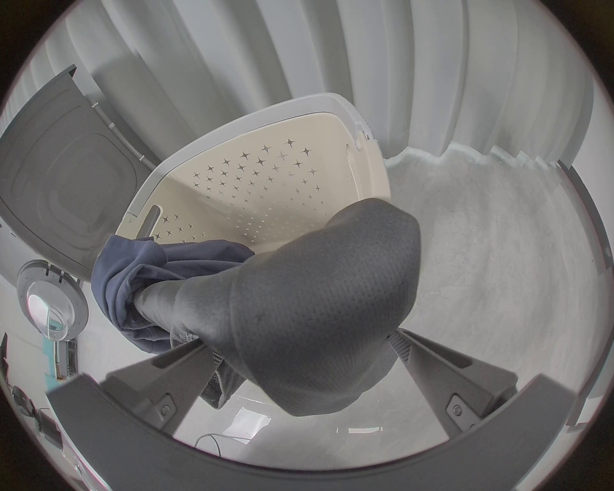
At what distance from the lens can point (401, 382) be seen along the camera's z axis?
26.0cm

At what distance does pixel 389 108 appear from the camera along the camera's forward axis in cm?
37.5

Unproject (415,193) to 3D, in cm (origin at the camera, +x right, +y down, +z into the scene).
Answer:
(35.2, -16.8, 46.8)

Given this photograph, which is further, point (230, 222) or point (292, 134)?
point (230, 222)

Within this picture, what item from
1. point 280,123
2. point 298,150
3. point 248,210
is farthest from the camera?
point 248,210

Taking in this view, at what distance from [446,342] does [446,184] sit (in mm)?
492

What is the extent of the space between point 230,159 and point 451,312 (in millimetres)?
559

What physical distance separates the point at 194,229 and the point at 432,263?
0.585m

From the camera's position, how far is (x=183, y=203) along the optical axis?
30.4 centimetres

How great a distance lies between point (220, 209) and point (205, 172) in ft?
0.371

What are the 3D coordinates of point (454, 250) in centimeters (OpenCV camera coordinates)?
(39.4, 1.5, 35.4)

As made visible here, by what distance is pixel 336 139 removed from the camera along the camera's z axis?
0.628ft

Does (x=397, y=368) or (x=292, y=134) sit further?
(x=397, y=368)

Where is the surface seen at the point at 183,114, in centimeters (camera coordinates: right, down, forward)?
(-37.8, -39.6, 34.6)

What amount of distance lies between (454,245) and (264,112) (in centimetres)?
52.5

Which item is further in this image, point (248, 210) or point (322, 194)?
point (248, 210)

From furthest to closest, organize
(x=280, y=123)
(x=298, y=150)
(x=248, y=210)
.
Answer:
(x=248, y=210), (x=298, y=150), (x=280, y=123)

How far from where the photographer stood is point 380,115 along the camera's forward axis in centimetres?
41.3

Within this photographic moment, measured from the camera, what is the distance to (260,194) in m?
0.324

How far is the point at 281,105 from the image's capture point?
18.2cm

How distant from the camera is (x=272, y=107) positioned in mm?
185

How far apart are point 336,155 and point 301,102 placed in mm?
86

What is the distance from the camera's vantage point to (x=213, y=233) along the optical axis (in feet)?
1.276
